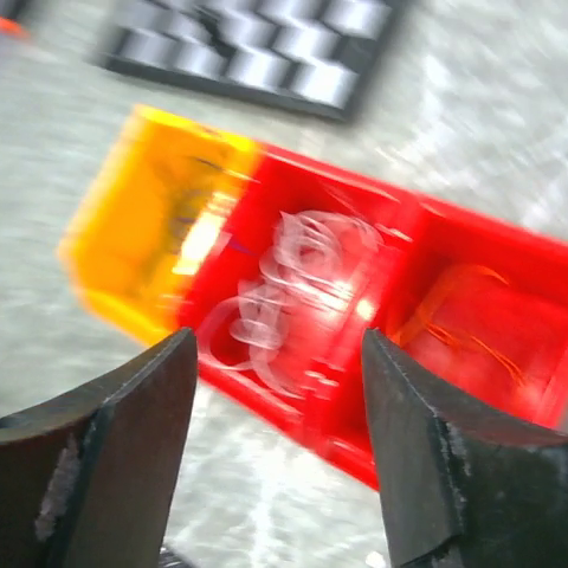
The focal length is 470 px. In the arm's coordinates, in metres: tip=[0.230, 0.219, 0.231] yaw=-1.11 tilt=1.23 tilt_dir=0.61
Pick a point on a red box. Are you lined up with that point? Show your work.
Red box: at (511, 302)
Spot straight below the gripper: (402, 395)
Offset right in the image ≈ 0.079 m
Offset up in the image ≈ 0.061 m
Image right, in the arm's axes = (cos(yaw), sin(yaw)) = (cos(-1.11), sin(-1.11)) = (0.445, -0.896)
Image up, in the arm's axes = (-sin(yaw), cos(yaw)) = (0.896, 0.445)
Move = offset right × image right + offset up × image up = 0.079 × (0.445, -0.896) + 0.061 × (0.896, 0.445) = (0.090, -0.044) m
Target = tip + move = (0.230, 0.219) + (0.090, -0.044) = (0.320, 0.175) m
Length of the move = √(0.090² + (-0.044)²) = 0.100 m
Lined up (within 0.02 m)? 0.100 ≥ 0.02, so no
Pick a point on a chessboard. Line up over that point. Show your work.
Chessboard: at (301, 56)
Spot straight below the gripper: (402, 395)
Offset right in the image ≈ -0.064 m
Offset up in the image ≈ 0.298 m
Image right, in the arm's axes = (cos(yaw), sin(yaw)) = (cos(-1.11), sin(-1.11)) = (0.445, -0.896)
Image up, in the arm's axes = (-sin(yaw), cos(yaw)) = (0.896, 0.445)
Move = offset right × image right + offset up × image up = -0.064 × (0.445, -0.896) + 0.298 × (0.896, 0.445) = (0.239, 0.190) m
Target = tip + move = (0.230, 0.219) + (0.239, 0.190) = (0.469, 0.409) m
Length of the move = √(0.239² + 0.190²) = 0.305 m
Already lined up (within 0.02 m)? 0.305 ≥ 0.02, so no
